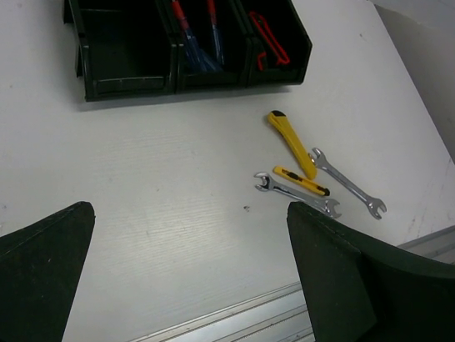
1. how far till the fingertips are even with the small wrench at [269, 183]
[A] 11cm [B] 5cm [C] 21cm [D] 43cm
[C]
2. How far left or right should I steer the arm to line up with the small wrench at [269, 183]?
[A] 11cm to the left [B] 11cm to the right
[B]
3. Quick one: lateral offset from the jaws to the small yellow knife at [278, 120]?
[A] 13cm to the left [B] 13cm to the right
[B]
